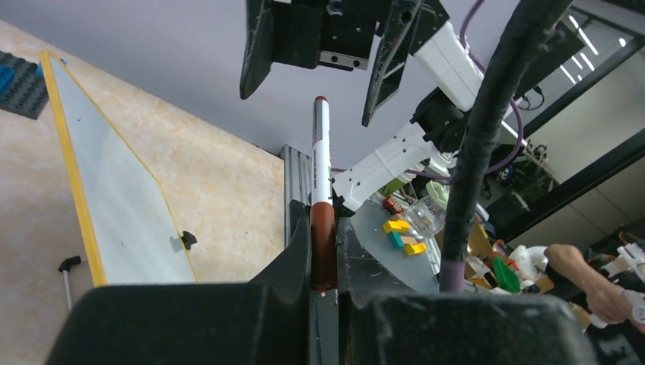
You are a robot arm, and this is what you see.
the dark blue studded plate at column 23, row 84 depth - 0.525 m.
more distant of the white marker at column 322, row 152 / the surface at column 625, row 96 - The surface at column 625, row 96.
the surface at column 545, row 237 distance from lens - 4.084 m.
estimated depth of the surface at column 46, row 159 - 0.480 m.
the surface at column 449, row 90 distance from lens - 0.485 m.
